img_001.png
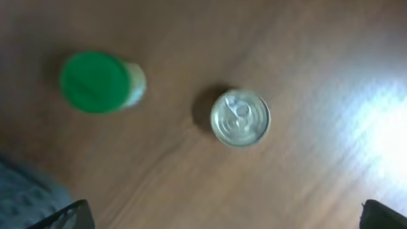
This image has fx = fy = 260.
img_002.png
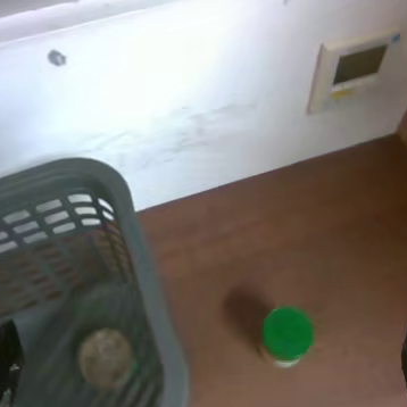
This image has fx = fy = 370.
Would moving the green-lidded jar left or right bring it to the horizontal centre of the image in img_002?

Left.

